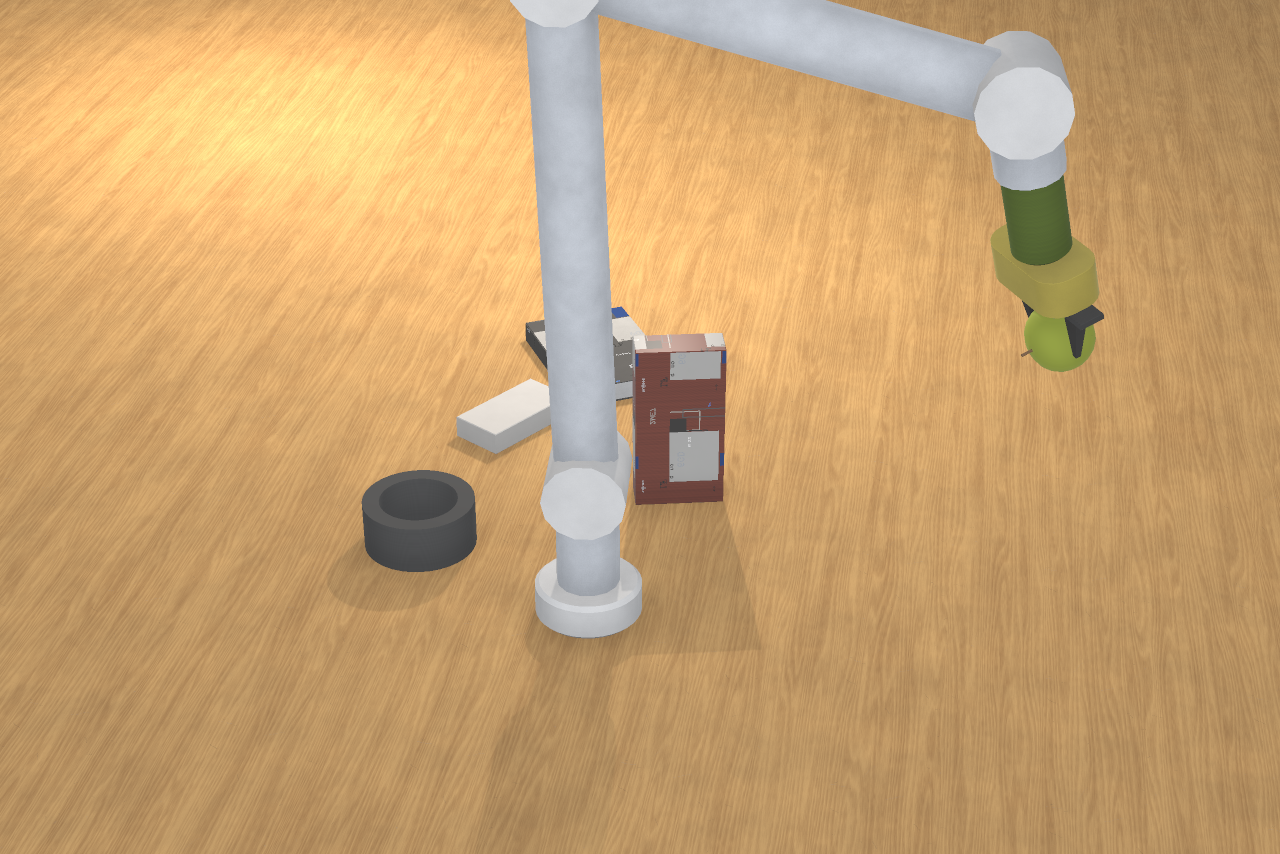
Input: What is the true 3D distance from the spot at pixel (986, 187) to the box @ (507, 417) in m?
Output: 0.9
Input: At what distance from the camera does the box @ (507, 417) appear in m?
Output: 2.2
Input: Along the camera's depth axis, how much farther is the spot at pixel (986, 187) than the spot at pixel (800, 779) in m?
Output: 1.1
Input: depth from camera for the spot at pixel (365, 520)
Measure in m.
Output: 2.0
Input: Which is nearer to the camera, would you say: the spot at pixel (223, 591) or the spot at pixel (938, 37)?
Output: spot at pixel (938, 37)
